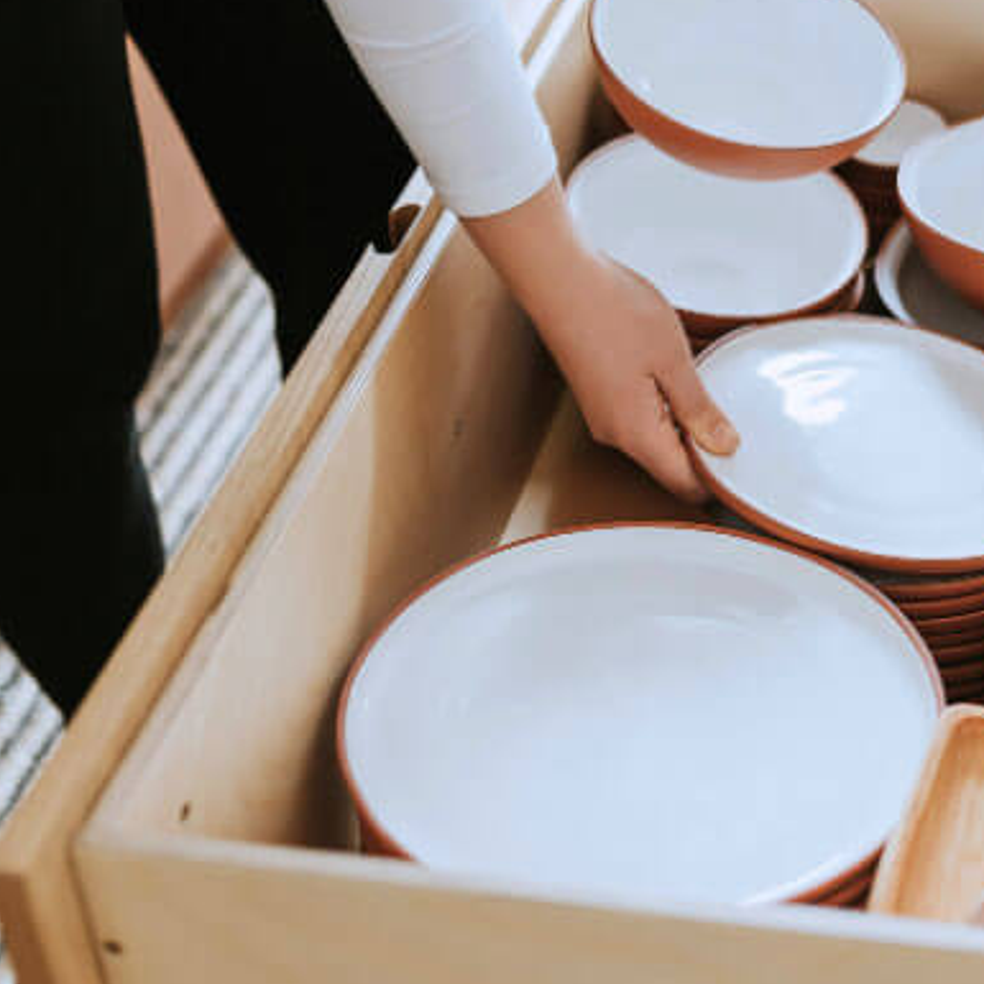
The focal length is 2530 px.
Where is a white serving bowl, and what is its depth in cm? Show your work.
Position in the image: (640, 719)
Opposite edges: (338, 724), (936, 714)
Size in the image = √((936 - 338)² + (724 - 714)²) = 598 px
True size ≈ 27.3 cm
Depth = focal length × true size / size in the image = 2530 × 27.3 / 598 = 115.5 cm
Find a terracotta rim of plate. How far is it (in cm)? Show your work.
Position in the image: (361, 655)
Opposite edges: (341, 696), (929, 650)
Size in the image = √((929 - 341)² + (696 - 650)²) = 590 px
True size ≈ 25.0 cm
Depth = focal length × true size / size in the image = 2530 × 25.0 / 590 = 107.2 cm
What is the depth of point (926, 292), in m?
1.51
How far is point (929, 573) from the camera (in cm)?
123.9
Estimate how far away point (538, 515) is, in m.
1.38
